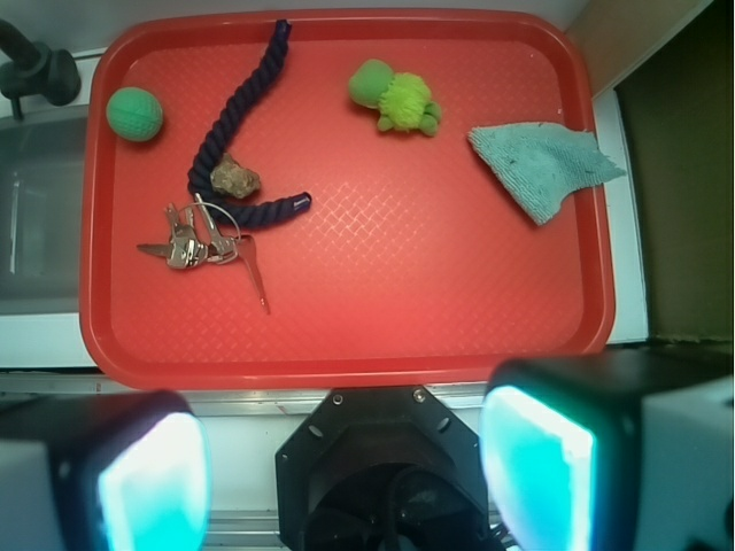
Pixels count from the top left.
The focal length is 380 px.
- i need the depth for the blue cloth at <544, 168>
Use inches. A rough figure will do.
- 12 in
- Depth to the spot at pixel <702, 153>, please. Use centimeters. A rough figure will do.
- 24 cm
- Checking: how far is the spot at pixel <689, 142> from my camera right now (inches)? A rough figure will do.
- 10 in
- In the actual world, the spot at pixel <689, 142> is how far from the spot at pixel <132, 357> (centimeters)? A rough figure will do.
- 45 cm
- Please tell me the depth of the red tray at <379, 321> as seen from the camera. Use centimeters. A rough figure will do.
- 30 cm
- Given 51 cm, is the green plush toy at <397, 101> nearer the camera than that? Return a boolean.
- true
